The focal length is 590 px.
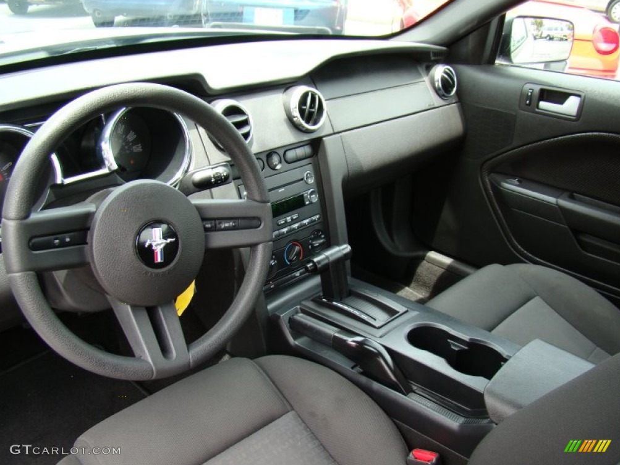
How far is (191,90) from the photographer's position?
1397 mm

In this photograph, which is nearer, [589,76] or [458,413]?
[458,413]

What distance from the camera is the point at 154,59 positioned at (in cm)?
141

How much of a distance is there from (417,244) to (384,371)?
48.0 inches

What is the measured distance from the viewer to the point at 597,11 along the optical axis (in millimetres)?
2345

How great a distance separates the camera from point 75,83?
118cm

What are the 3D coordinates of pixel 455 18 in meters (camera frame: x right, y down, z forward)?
(0.51, -0.75, 2.05)

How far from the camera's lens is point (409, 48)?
77.7 inches

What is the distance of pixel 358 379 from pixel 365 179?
2.43 feet

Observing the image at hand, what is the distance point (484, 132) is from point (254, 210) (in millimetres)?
1228

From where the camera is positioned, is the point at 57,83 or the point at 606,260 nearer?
the point at 57,83

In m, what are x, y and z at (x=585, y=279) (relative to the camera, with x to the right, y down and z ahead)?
(0.90, 0.15, 1.92)

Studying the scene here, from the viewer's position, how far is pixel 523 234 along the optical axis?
6.77 ft

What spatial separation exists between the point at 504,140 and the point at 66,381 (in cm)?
169

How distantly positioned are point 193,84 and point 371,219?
116 centimetres

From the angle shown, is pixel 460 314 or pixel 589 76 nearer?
pixel 460 314

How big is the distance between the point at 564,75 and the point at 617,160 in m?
0.34

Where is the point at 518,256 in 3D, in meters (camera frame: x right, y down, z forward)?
(0.74, 0.08, 2.09)

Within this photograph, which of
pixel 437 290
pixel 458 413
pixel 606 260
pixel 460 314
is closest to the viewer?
pixel 458 413

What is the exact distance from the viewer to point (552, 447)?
661 mm

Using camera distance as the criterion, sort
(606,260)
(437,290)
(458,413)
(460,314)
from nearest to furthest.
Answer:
(458,413) → (460,314) → (606,260) → (437,290)

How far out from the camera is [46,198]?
3.48 feet

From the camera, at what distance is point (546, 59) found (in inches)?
82.1
